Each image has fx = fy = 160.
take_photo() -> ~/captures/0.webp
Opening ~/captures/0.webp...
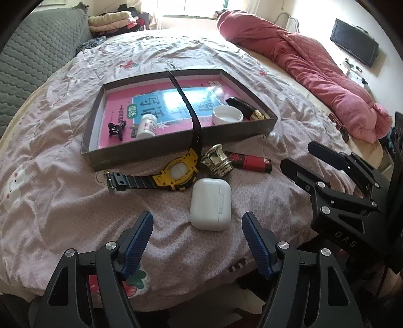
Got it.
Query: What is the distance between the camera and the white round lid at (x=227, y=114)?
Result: 0.246 meters
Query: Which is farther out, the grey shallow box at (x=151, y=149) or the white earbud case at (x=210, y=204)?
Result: The grey shallow box
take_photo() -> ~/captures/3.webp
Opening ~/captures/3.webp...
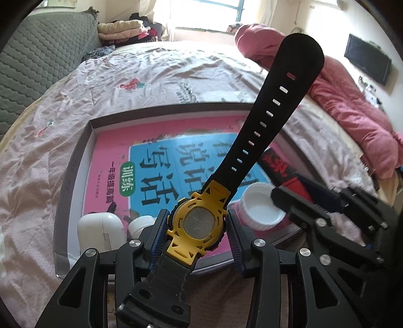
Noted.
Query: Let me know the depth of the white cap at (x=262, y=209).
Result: 0.144 meters
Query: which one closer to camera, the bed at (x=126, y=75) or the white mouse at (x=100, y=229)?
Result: The white mouse
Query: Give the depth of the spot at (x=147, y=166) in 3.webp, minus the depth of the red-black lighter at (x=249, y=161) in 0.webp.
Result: -0.033 meters
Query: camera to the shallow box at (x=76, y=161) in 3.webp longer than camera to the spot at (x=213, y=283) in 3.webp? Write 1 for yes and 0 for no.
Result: 1
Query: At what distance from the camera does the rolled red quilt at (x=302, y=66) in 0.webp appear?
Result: 0.528 meters
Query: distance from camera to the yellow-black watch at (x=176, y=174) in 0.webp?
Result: 0.191 meters
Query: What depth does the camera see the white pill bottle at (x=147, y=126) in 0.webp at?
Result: 0.190 meters
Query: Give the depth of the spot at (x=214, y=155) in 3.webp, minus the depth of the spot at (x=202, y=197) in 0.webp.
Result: 0.040 meters
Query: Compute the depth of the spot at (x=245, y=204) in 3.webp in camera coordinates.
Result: 0.144 meters
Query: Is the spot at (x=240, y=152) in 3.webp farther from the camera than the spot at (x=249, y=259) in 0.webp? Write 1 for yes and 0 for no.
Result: 0
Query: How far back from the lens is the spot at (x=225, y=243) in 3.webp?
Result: 0.135 meters
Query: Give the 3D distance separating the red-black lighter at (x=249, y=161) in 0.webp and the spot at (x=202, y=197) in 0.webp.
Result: 0.097 meters
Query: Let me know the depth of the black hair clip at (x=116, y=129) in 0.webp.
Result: 0.202 meters
